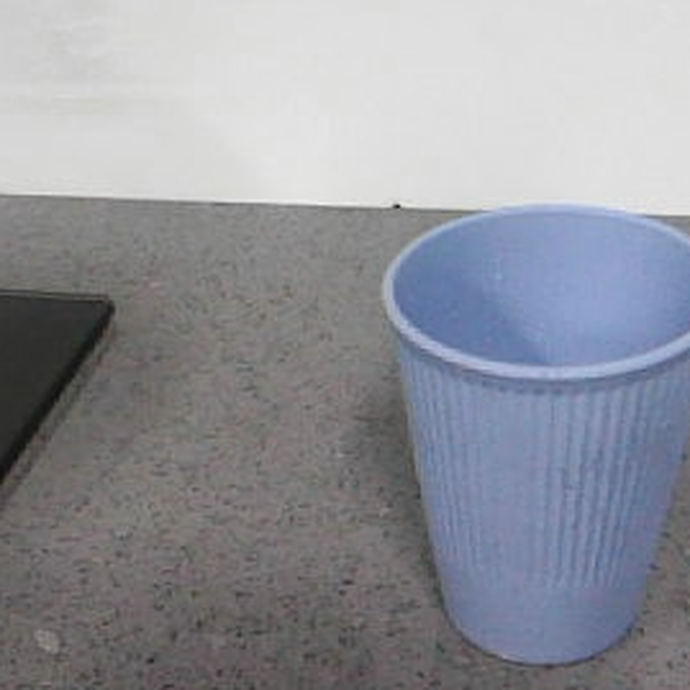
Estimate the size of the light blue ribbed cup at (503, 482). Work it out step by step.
Real size: about 12.0 cm
Edges: (463, 633), (578, 207)
Size in pixels = sqrt((578 - 463)^2 + (633 - 207)^2) = 441 px
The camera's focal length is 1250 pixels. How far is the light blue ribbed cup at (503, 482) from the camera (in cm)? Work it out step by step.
Distance from the camera = focal length * real size / size in pixels = 1250 * 12.0 / 441 = 34.0 cm
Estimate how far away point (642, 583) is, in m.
0.343
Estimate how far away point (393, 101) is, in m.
0.544
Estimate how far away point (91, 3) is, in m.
0.548
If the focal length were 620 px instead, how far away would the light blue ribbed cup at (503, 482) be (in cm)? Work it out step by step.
Distance from the camera = focal length * real size / size in pixels = 620 * 12.0 / 441 = 16.9 cm
